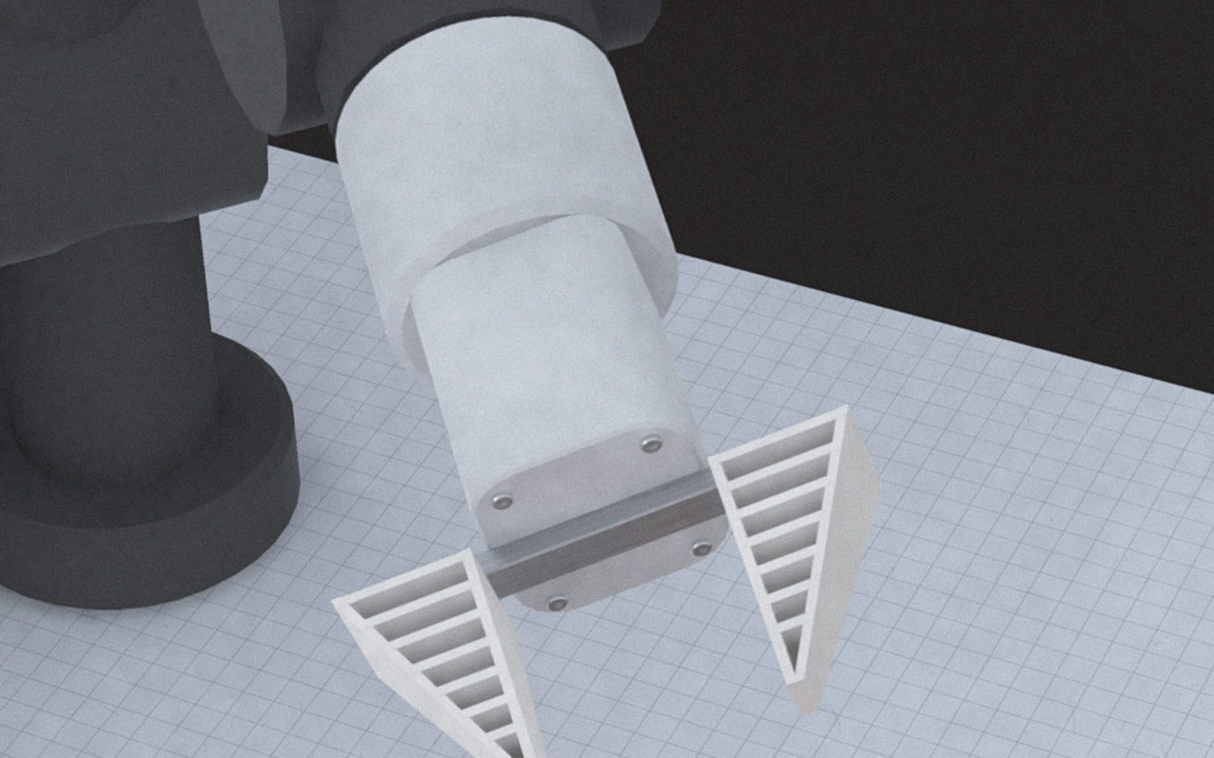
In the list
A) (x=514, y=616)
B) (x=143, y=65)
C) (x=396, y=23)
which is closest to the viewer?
(x=396, y=23)

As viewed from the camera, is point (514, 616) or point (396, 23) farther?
point (514, 616)

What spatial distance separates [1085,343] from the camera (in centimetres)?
177.1

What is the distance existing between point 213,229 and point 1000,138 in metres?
0.361

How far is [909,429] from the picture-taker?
143.6 centimetres

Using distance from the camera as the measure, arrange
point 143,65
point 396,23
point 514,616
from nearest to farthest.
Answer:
point 396,23
point 143,65
point 514,616

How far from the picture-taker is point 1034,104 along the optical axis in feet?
5.605

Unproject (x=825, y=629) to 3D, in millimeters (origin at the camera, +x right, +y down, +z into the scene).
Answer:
(46, 52, 884)

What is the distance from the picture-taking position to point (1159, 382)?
1.452 meters

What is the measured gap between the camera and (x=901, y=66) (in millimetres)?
1727

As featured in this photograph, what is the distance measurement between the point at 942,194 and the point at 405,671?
89.4cm

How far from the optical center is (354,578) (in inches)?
54.50

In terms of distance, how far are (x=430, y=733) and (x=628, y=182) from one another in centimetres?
41.4

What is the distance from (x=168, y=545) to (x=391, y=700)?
0.089m

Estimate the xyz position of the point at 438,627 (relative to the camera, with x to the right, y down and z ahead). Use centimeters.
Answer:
(-3.6, 5.3, 89.5)

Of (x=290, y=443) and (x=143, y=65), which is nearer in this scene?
(x=143, y=65)

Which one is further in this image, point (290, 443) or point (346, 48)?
point (290, 443)

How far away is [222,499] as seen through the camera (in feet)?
4.476

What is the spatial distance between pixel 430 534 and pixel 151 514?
3.84 inches

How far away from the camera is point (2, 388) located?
4.629 ft

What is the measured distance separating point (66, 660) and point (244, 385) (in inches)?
4.52

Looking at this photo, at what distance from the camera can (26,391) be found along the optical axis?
1.357 m

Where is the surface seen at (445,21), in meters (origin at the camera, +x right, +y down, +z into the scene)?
(-0.037, -0.082, 0.968)
